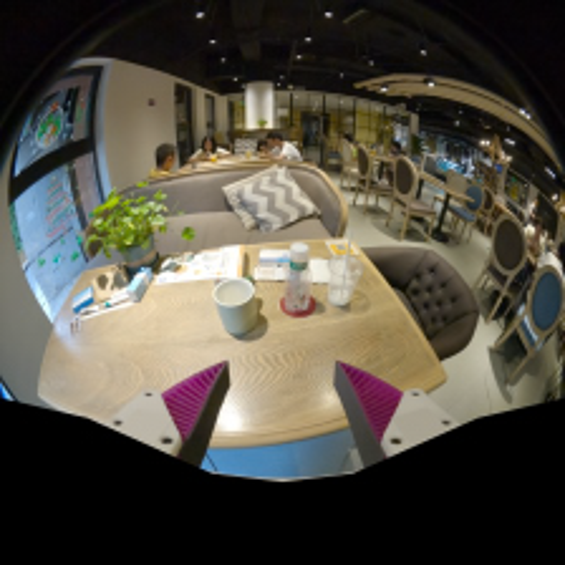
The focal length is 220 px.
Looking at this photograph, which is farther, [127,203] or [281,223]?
[281,223]

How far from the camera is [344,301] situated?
53.1 cm

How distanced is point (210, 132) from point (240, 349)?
581.4cm

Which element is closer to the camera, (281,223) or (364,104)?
(281,223)

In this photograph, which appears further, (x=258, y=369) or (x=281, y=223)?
(x=281, y=223)

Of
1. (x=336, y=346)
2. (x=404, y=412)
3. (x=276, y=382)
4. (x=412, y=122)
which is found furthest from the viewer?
(x=412, y=122)

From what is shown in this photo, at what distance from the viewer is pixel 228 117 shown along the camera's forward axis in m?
4.702

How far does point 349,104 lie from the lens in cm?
436.9

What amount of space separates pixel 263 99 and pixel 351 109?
8.538 feet

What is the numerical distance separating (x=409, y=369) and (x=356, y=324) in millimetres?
171

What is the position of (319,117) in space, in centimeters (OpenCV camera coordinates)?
(98.6, -448.3, 470.2)

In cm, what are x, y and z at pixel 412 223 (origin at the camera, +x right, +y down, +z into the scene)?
(188.5, -85.3, 273.3)

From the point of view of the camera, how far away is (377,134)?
488.3cm

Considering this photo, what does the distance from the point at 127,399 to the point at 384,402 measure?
1.564 ft

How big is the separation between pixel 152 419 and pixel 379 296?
0.600m

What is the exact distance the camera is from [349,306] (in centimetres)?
54.3

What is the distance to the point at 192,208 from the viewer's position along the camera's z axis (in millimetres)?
1468

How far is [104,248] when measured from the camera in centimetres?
52.0

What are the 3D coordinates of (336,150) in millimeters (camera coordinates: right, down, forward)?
(1508, -3690, 5258)

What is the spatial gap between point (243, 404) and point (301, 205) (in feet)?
4.028

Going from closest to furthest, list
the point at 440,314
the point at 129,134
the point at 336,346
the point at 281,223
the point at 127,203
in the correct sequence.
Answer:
the point at 336,346, the point at 127,203, the point at 440,314, the point at 281,223, the point at 129,134

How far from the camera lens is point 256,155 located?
2802 millimetres

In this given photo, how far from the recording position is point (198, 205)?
1465mm
